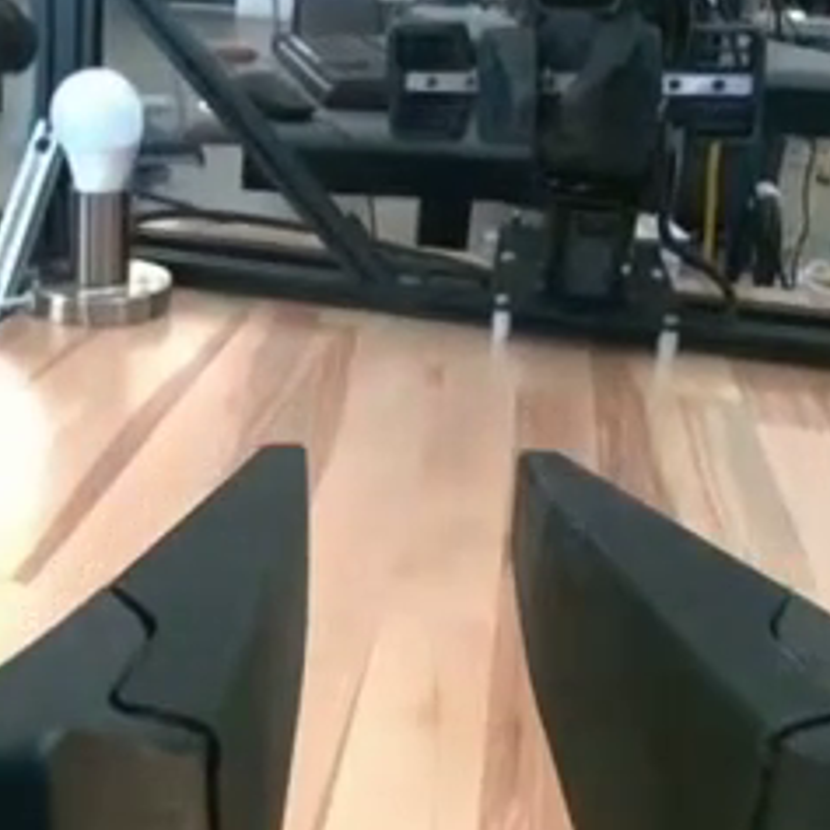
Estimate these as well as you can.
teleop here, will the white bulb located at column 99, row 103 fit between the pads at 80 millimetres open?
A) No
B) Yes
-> B
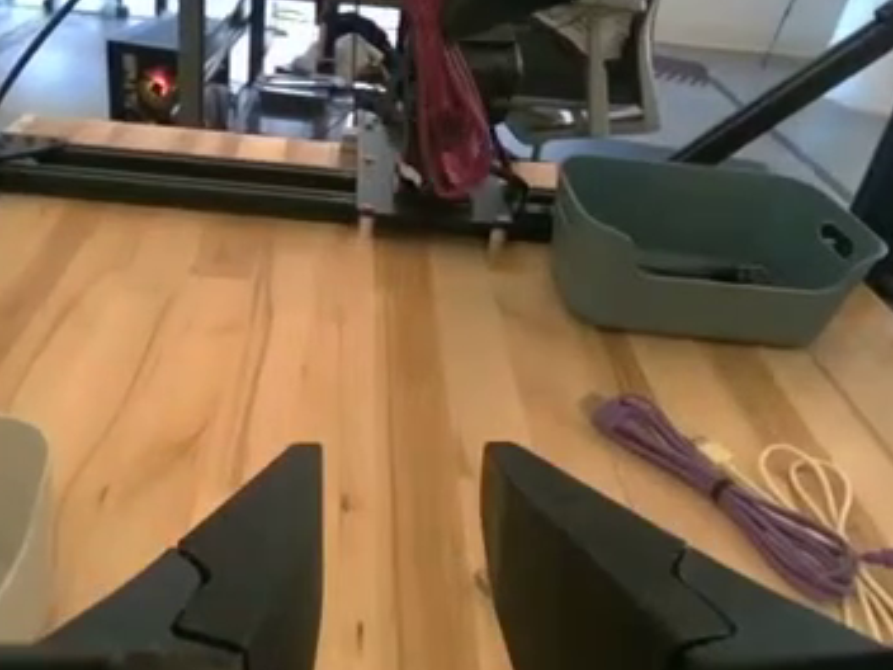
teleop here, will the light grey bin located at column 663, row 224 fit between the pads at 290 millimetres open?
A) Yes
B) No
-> A
